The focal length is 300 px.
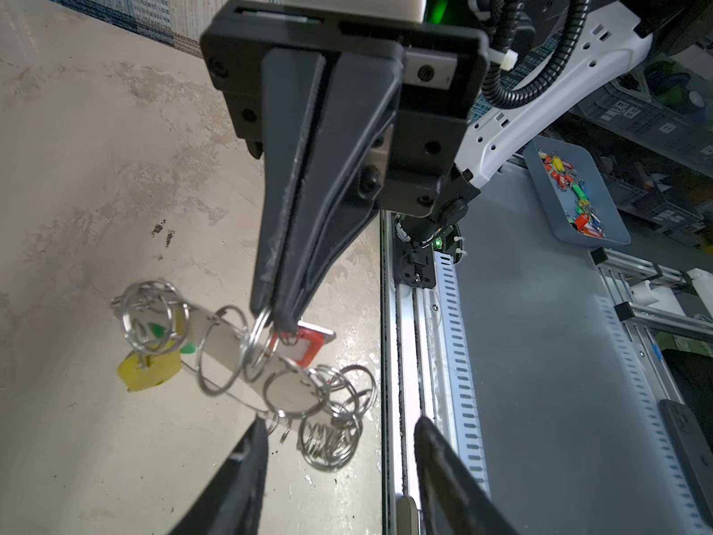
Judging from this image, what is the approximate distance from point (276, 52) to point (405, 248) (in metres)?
0.412

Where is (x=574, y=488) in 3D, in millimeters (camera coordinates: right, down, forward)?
(290, 276, 428)

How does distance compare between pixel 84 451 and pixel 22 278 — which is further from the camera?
pixel 22 278

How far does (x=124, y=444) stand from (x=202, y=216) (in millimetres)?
253

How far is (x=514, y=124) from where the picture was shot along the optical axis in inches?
13.89

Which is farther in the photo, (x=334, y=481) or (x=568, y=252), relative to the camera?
(x=568, y=252)

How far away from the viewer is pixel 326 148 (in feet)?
0.301

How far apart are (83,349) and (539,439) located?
0.568 m

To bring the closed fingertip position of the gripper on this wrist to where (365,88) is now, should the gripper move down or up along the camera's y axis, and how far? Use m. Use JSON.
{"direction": "up", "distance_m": 0.102}

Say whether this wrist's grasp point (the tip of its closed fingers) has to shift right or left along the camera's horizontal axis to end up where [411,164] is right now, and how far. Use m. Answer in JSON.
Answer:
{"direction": "right", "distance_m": 0.031}

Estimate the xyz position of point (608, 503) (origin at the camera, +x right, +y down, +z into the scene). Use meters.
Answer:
(0.341, 0.298, 0.439)

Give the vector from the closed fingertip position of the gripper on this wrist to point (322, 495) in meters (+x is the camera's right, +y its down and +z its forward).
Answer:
(-0.030, 0.171, 0.218)

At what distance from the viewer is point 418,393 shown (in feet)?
1.333

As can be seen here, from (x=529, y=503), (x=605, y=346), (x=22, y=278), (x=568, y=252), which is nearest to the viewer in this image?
(x=22, y=278)

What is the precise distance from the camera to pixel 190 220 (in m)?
0.388

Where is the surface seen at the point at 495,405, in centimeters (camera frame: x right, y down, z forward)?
(19.3, 18.1, 43.9)

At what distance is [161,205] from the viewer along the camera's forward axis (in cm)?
38.2

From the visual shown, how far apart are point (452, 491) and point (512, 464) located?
1.390 feet

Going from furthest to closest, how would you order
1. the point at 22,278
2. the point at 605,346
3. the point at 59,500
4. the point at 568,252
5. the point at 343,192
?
1. the point at 568,252
2. the point at 605,346
3. the point at 22,278
4. the point at 59,500
5. the point at 343,192

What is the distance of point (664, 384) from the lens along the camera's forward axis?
0.595m

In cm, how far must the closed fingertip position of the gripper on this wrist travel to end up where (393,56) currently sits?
11.5

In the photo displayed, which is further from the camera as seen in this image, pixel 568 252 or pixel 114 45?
pixel 568 252

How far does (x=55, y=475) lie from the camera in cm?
24.3

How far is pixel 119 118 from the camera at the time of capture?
0.416m

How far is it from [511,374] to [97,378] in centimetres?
52.5

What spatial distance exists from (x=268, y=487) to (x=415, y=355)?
23.2 centimetres

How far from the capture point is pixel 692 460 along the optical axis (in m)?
0.512
